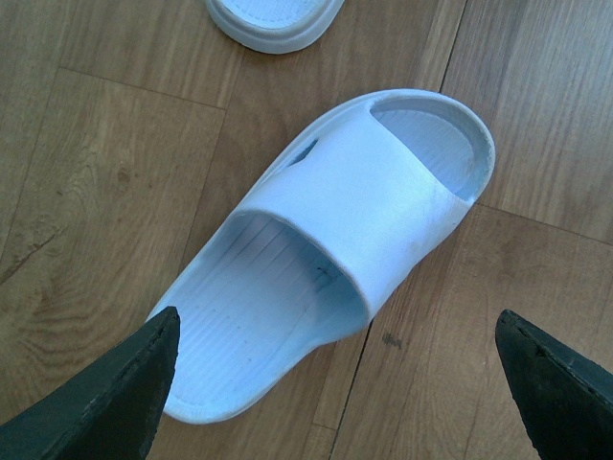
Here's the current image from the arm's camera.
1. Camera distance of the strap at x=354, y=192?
Approximately 18.6 centimetres.
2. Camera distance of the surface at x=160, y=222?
Approximately 23.6 centimetres.
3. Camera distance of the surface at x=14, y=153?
Approximately 23.2 centimetres.
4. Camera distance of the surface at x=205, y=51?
Approximately 23.8 centimetres.
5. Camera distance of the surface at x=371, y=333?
Approximately 24.1 centimetres.
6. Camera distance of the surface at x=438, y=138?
Approximately 22.3 centimetres.
